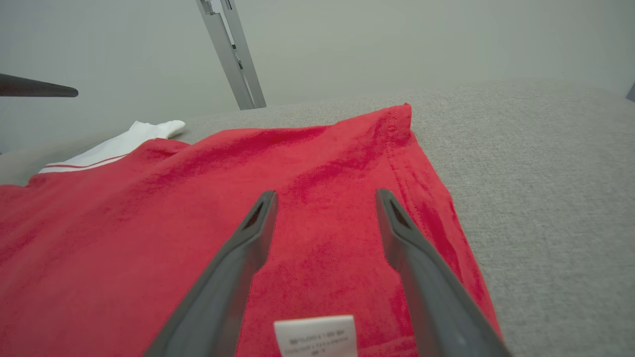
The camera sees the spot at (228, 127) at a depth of 29.8 cm.
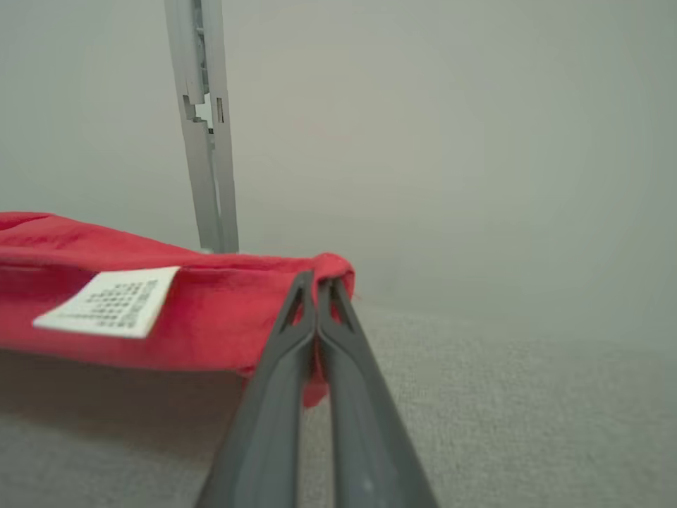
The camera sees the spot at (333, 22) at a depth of 44.5 cm.
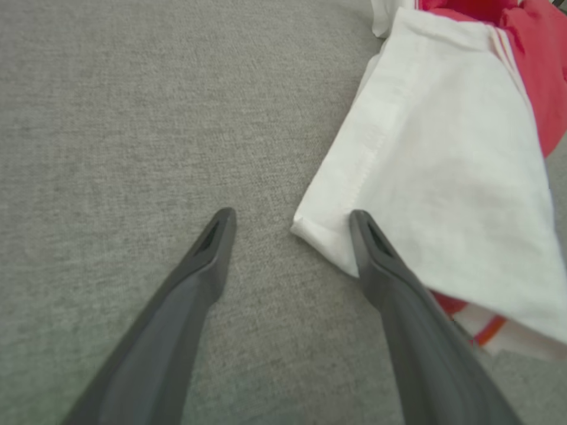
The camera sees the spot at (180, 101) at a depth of 11.7 cm.
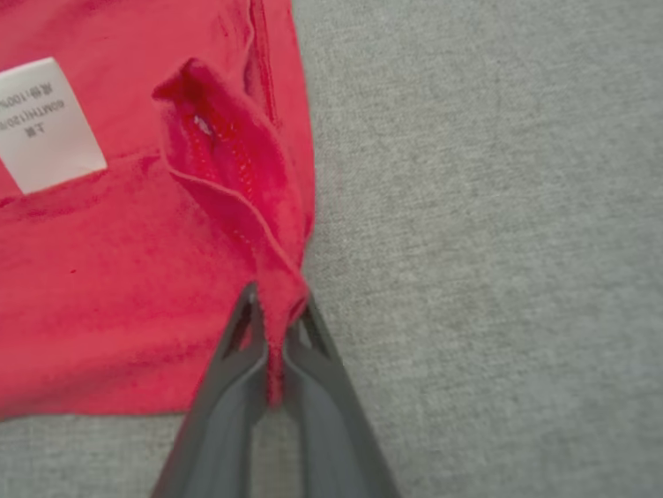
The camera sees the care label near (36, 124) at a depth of 10.9 cm.
